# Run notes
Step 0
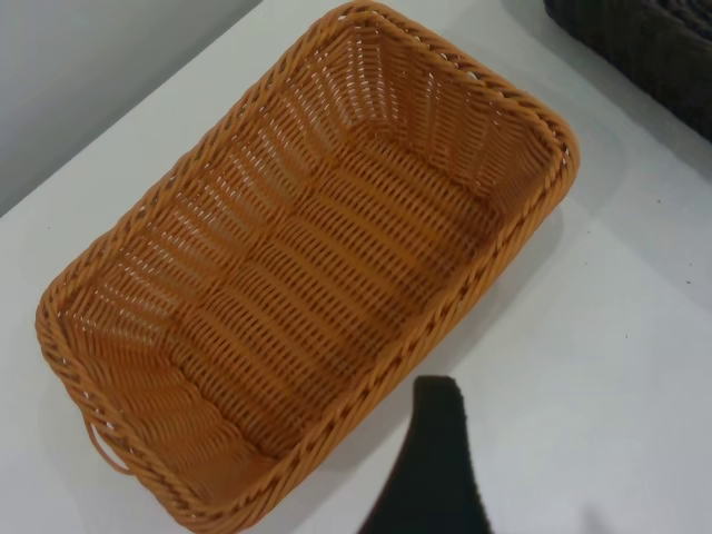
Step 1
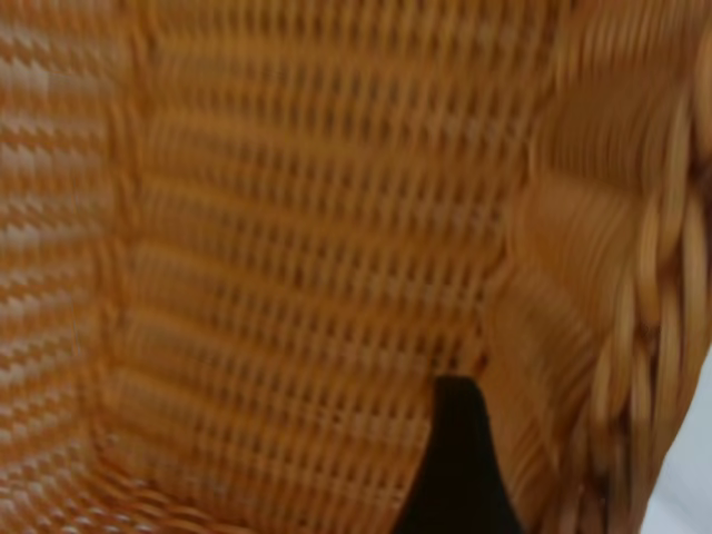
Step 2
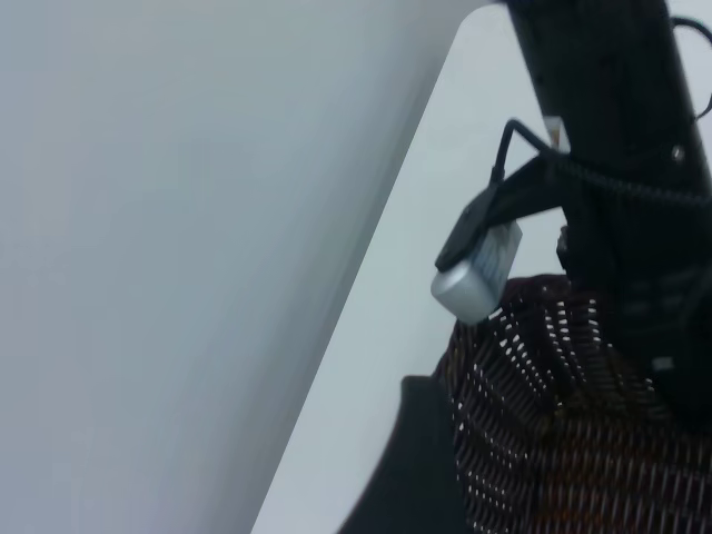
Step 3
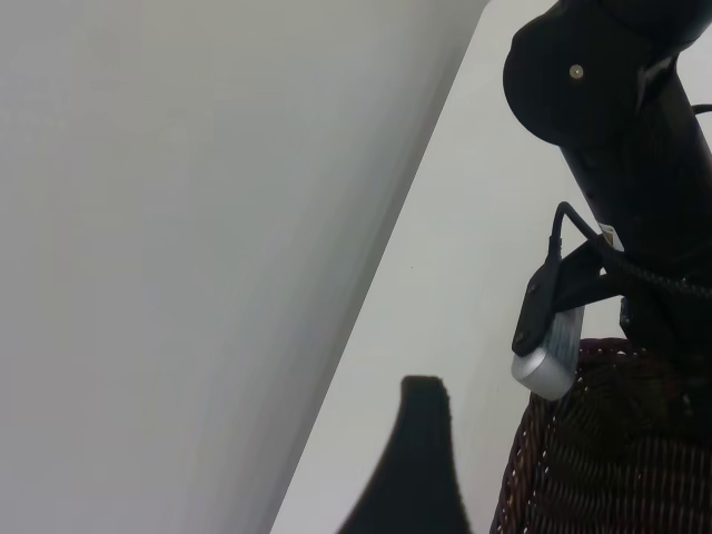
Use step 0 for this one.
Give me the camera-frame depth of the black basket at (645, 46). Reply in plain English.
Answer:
It's about 46.4 centimeters away.
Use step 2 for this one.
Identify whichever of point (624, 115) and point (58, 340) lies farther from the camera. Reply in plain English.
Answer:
It's point (58, 340).
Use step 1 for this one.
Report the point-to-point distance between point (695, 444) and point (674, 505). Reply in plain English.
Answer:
They're about 2.5 centimeters apart.
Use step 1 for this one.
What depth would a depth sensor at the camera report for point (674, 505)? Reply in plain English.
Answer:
About 25.4 centimeters from the camera.
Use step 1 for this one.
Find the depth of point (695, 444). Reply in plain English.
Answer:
24.8 centimeters or so.
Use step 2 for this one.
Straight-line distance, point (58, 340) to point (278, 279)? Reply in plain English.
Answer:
~25.1 centimeters
